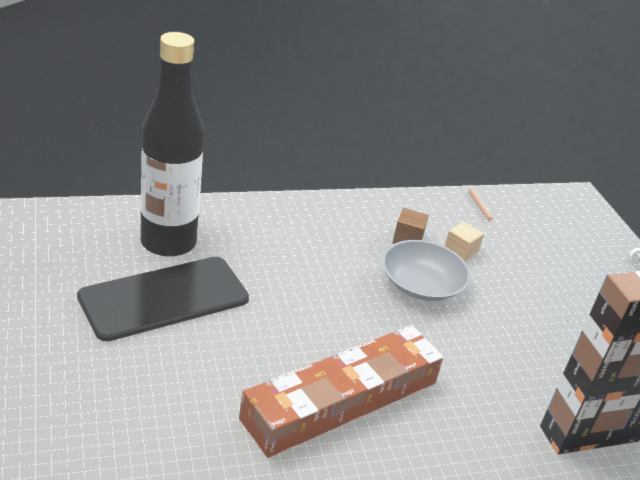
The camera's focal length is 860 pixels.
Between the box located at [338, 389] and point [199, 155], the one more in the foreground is the box located at [338, 389].
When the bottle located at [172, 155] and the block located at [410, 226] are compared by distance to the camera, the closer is the bottle.
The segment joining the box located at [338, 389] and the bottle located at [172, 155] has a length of 27.7 cm.
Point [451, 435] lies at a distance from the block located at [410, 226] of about 27.2 cm.
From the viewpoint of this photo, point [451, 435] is 75.6 cm away.
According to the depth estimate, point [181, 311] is 82.1 cm from the camera.
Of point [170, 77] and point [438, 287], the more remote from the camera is point [438, 287].
